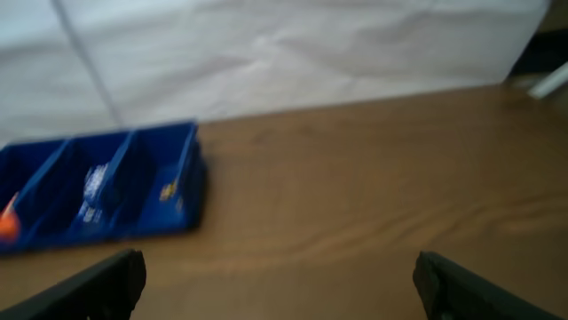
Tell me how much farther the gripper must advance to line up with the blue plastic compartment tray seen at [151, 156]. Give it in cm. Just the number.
32.8

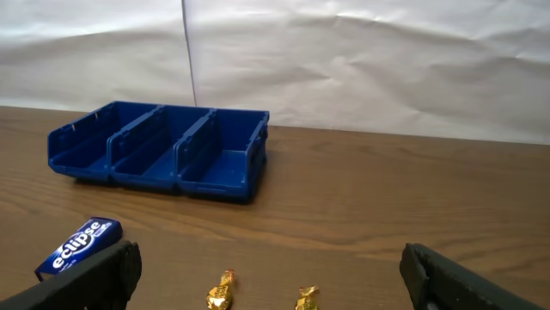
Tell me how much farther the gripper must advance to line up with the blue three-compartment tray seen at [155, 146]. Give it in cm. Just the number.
34.7

